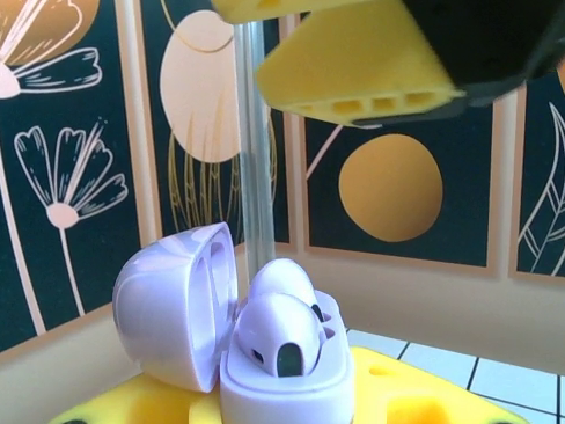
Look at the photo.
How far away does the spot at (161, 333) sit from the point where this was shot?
About 2.5 inches
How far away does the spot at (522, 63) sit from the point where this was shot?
About 5.4 inches
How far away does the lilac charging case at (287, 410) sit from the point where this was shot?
About 2.3 inches
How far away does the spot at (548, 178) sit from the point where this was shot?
About 24.9 inches
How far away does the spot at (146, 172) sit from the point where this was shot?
About 26.2 inches
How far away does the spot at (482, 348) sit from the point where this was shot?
About 28.5 inches
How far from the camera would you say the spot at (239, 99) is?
About 32.8 inches
